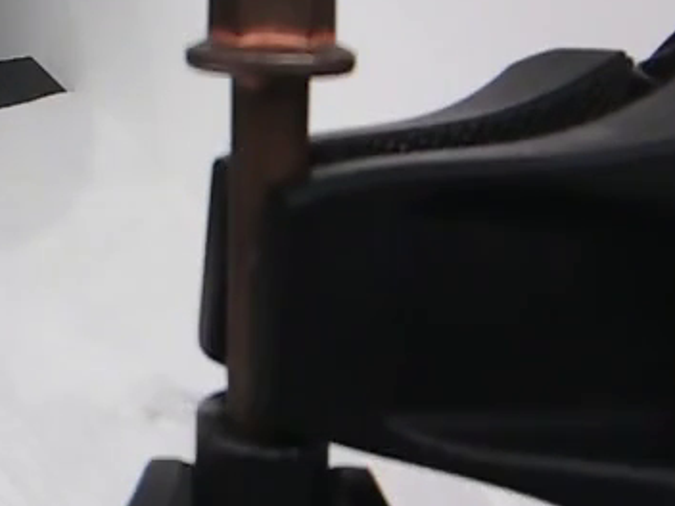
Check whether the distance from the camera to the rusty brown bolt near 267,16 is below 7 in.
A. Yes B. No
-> A. Yes
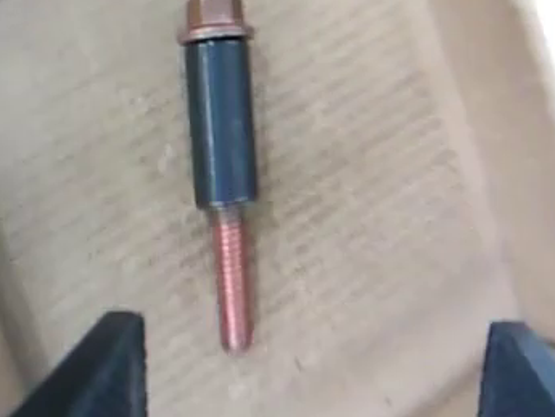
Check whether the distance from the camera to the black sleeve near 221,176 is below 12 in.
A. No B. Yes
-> B. Yes
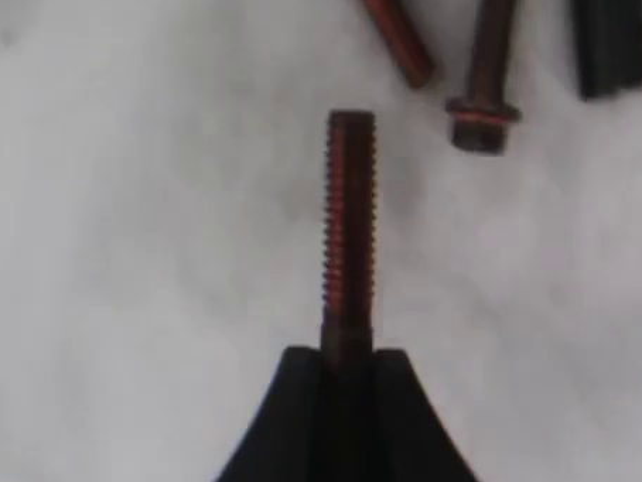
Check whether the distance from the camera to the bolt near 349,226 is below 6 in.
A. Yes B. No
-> A. Yes
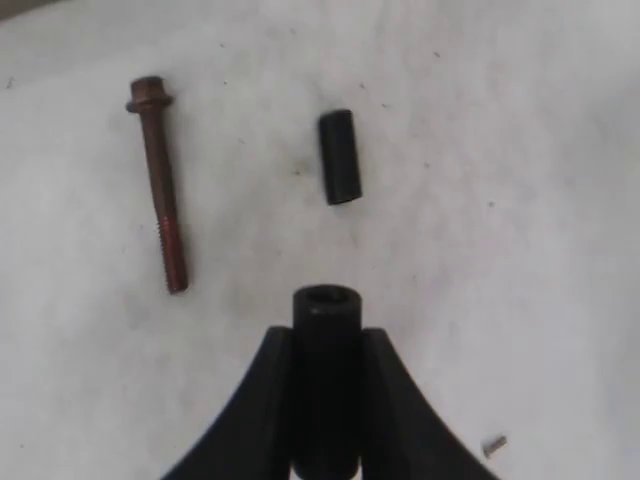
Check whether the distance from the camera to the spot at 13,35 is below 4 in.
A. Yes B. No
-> B. No
